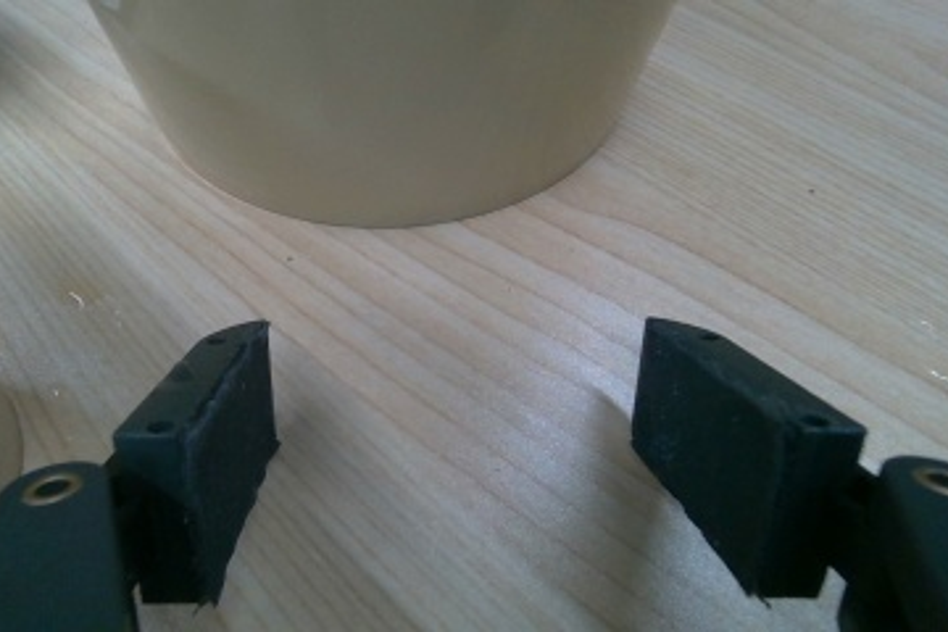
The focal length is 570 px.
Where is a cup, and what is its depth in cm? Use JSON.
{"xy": [369, 111], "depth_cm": 10.2}
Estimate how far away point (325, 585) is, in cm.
9.3
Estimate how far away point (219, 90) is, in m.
0.105
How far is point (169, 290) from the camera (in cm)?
12.2
